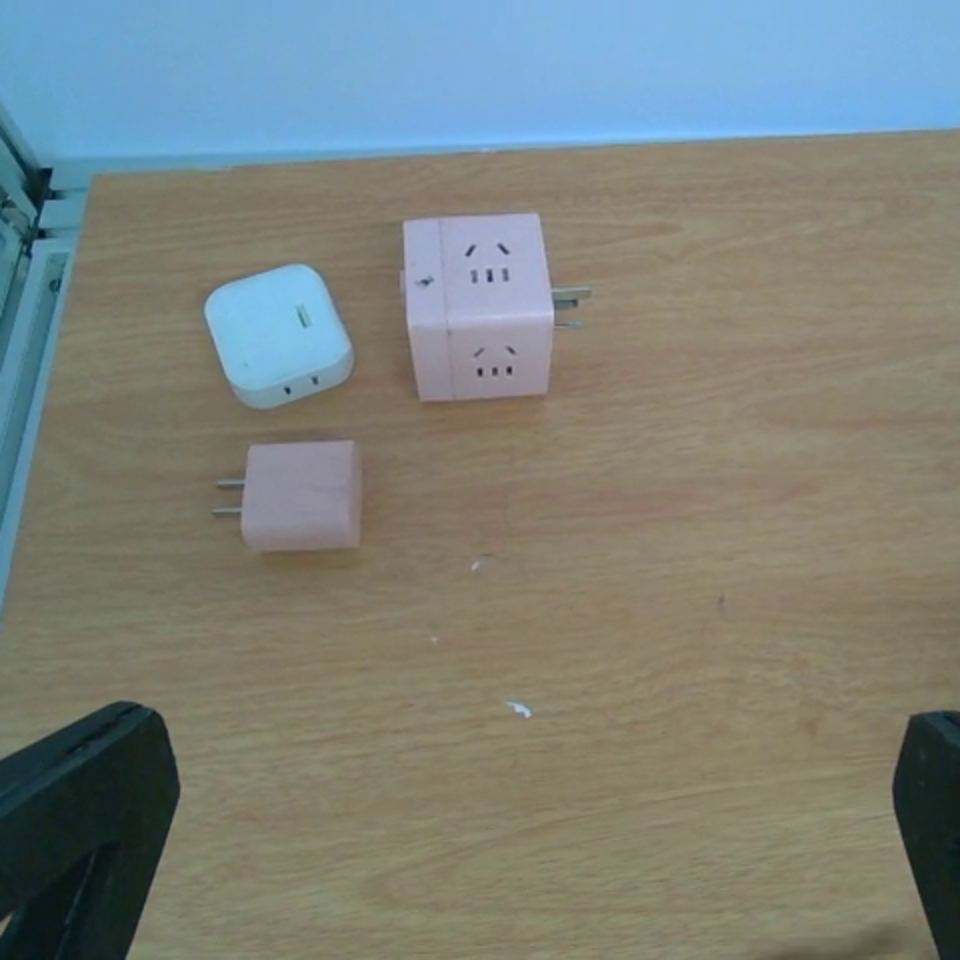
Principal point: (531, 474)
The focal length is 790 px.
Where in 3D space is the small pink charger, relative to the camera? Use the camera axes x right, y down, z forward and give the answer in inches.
(-3.6, 0.3, 12.0)

